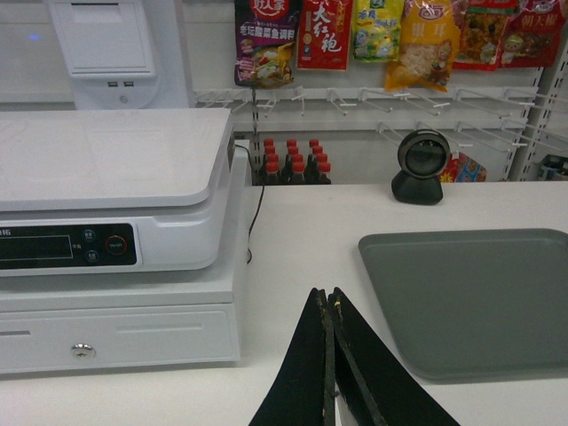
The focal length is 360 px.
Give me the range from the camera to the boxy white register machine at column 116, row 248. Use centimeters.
28.5 cm
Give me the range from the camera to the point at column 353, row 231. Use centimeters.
60.4 cm
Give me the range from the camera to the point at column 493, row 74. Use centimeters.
108.7 cm
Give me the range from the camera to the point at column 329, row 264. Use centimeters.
52.3 cm
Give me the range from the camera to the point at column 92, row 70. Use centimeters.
52.0 cm
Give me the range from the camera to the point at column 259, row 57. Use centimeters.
98.1 cm
